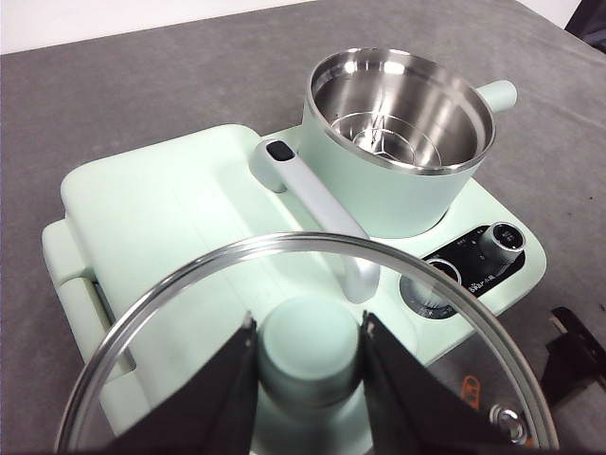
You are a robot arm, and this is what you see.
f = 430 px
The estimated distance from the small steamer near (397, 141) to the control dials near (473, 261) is 13.5 cm.
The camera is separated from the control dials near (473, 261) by 36.9 cm.
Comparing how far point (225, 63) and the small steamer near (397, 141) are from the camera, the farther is point (225, 63).
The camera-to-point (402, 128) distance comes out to 42.1 cm.
